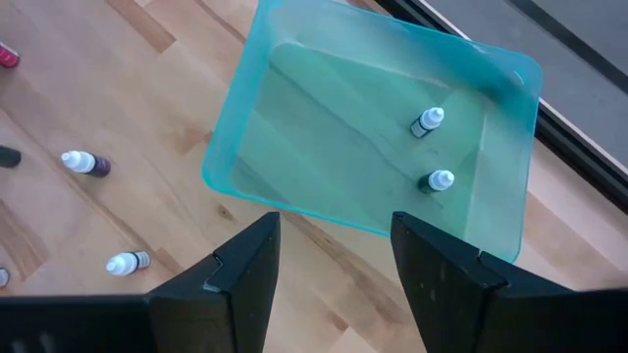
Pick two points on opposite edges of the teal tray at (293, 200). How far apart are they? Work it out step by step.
True size ≈ 25.5 cm
Edge pixels: (231, 84), (530, 163)
Size in the image = √((530 − 231)² + (163 − 84)²) = 309 px
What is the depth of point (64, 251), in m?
0.285
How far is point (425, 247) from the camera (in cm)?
8.4
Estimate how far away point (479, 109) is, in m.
0.338
